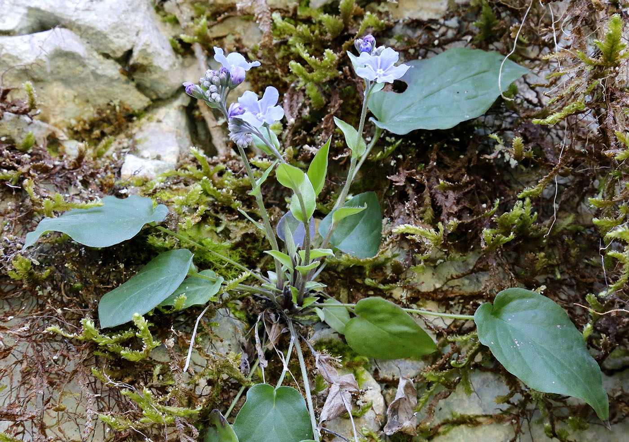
What's the z-distance of the green stem seen at <405, 310> from the camera?
A: 0.227 metres B: 0.487 metres C: 0.106 metres D: 0.049 metres
A: 0.227 metres
which one closer to camera, the flower cluster seen at <377, 61> or the surface at <498, 29>?
A: the surface at <498, 29> B: the flower cluster seen at <377, 61>
B: the flower cluster seen at <377, 61>
Compute the depth of the brown dead leaf seen at <402, 409> in camera coordinates.
A: 0.135 metres B: 0.225 metres
B: 0.225 metres
Estimate the real-world distance between the green stem seen at <405, 310> and the brown dead leaf seen at <402, 409>.
A: 0.065 metres B: 0.045 metres C: 0.031 metres D: 0.021 metres
B: 0.045 metres
